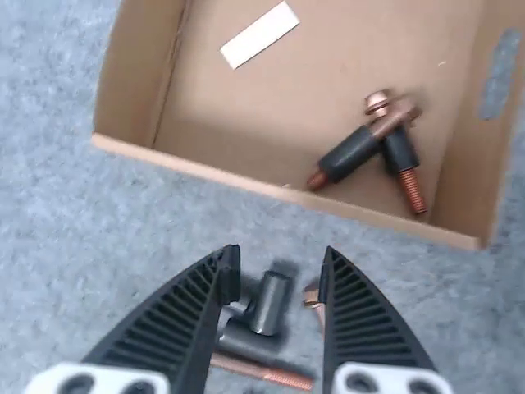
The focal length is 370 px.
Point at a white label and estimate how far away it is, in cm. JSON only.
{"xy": [260, 35], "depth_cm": 24.3}
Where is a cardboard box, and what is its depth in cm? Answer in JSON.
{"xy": [130, 91], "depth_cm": 21.0}
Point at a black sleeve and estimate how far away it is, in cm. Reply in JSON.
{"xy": [271, 302], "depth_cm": 21.9}
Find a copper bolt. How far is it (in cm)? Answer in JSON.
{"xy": [262, 373], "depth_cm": 22.2}
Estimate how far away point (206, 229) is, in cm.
24.1
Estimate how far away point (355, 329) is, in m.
0.091
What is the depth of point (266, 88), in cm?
24.1
